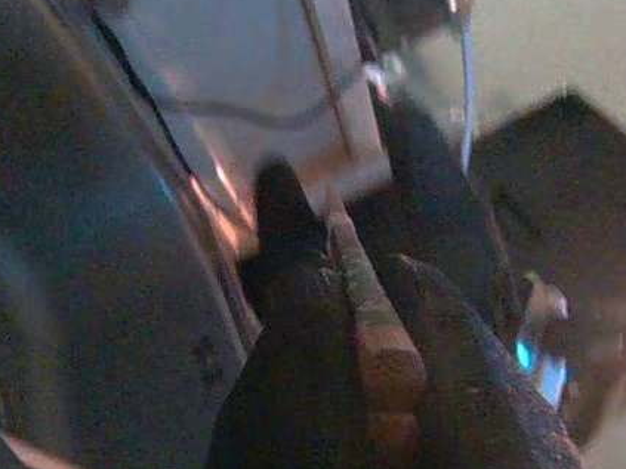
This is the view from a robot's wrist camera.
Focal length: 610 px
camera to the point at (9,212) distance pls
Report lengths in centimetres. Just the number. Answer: 49.5
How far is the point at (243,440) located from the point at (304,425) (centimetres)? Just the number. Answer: 0.7
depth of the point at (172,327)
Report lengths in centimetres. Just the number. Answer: 52.7
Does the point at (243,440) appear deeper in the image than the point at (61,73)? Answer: No
